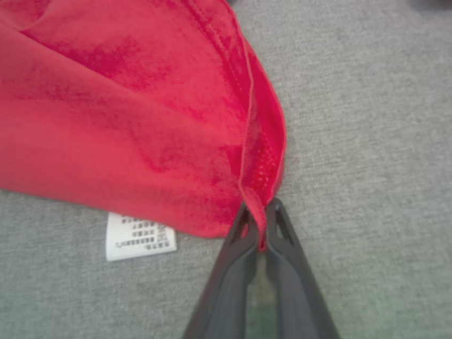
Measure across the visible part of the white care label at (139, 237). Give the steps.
True span ≈ 2.7 cm
Endpoints: (105, 237), (176, 237)
Span in pixels = 176 − 105 = 71 px
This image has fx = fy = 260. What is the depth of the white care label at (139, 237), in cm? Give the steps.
Depth = focal length × true span ÷ span in pixels = 260 × 2.7 ÷ 71 = 9.9 cm
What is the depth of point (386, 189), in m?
0.095
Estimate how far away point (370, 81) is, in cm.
11.2
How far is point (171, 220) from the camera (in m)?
0.096
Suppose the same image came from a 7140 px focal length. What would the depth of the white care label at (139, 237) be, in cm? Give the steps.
Depth = focal length × true span ÷ span in pixels = 7140 × 2.7 ÷ 71 = 271.5 cm
